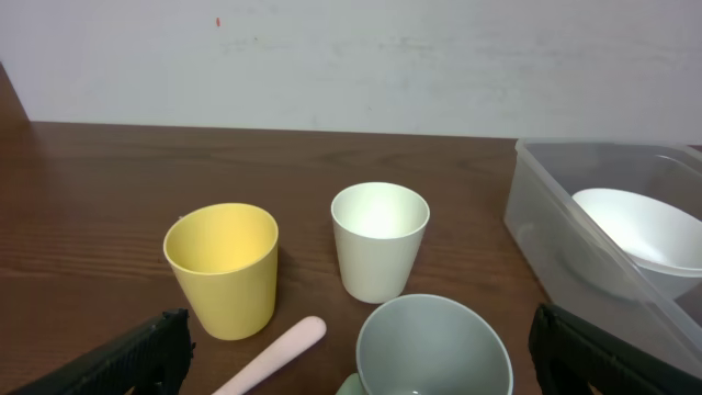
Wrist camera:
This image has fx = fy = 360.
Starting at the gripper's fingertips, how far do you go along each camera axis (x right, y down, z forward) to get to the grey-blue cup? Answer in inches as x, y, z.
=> (1.9, 2.3, 4.9)
